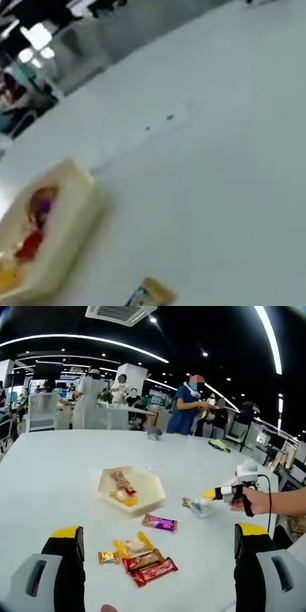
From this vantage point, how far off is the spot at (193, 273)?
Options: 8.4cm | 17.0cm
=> 17.0cm
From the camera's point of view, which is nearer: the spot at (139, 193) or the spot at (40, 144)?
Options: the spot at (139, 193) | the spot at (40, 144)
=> the spot at (139, 193)
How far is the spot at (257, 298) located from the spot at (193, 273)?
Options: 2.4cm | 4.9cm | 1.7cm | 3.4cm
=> 4.9cm
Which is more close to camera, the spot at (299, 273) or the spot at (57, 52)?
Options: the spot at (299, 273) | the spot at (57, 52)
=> the spot at (299, 273)
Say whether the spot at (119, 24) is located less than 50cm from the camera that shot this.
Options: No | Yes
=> No
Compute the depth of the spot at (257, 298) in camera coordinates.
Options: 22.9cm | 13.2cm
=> 13.2cm
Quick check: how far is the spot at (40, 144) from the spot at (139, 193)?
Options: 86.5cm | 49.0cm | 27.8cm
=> 49.0cm
